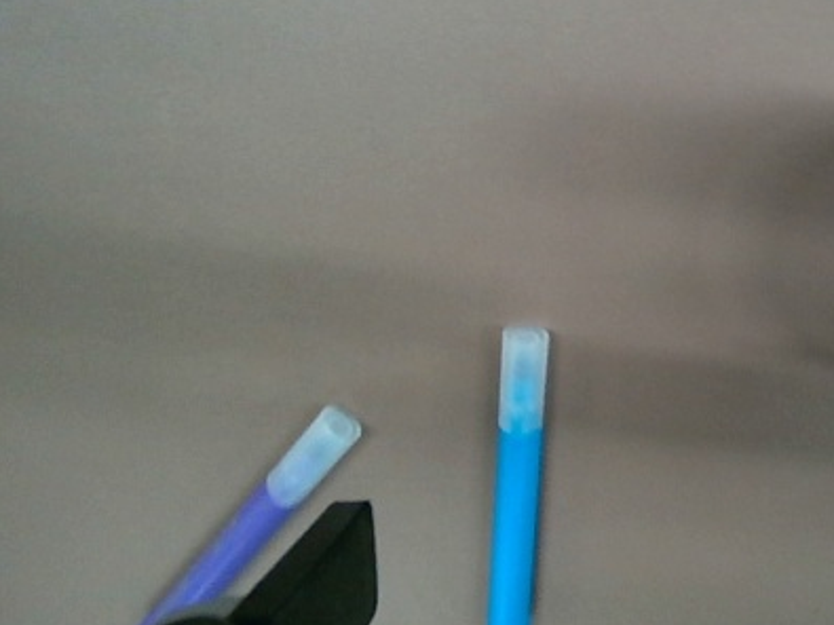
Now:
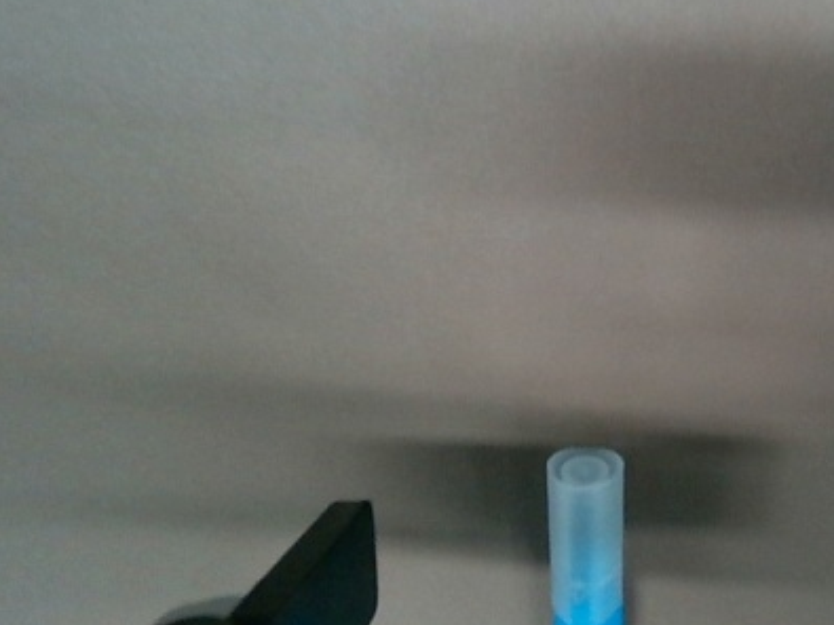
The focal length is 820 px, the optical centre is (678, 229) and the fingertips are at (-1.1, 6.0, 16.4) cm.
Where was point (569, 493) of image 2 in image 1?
[515, 348]
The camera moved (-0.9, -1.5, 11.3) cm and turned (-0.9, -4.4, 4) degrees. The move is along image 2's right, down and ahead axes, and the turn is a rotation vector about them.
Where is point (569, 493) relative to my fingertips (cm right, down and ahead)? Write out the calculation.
Match in image 1: (515, 348)
Lens distortion: small
With the camera's turn undone = (515, 348) rotated by (0.9, 4.4, -4) degrees = (588, 342)
Parallax in y = 342 - 493 = -151 px
Pixels from centre = 342 - 229 = 113 px
Depth = (focal length × move down - pixels from centre × move ahead) / parallax = (820 × (-1.5) - 113 × 11.3) / (-151) = (-1230 - 1276.9) / (-151) = -2506.9 / (-151) = 16.6 cm
Right of the camera = (x - centre x) × depth / focal length = (569 - 678) × 16.6 / 820 = -2.2 cm
Down from the camera = (y - centre y) × depth / focal length = (493 - 229) × 16.6 / 820 = 5.3 cm
From the fingertips = (right, down, depth) - fingertips = (-2.2, 5.3, 16.6) - (-1.1, 6.0, 16.4) = (-1.1, -0.7, 0.2) cm
Between the fingers? yes
